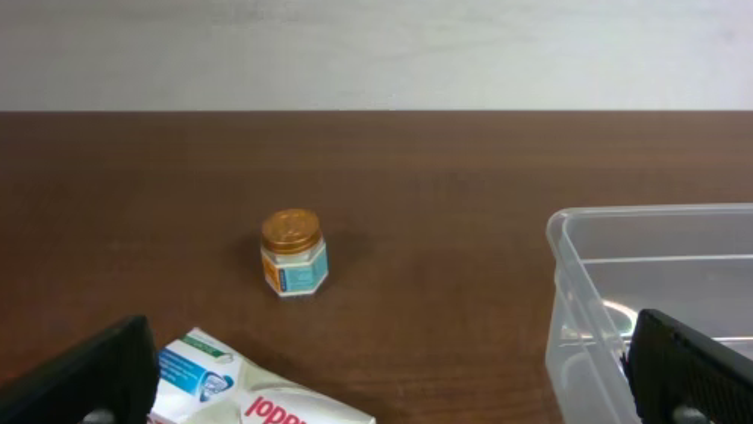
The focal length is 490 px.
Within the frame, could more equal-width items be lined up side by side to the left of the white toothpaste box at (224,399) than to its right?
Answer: no
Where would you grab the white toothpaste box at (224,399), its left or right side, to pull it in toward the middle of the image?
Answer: right
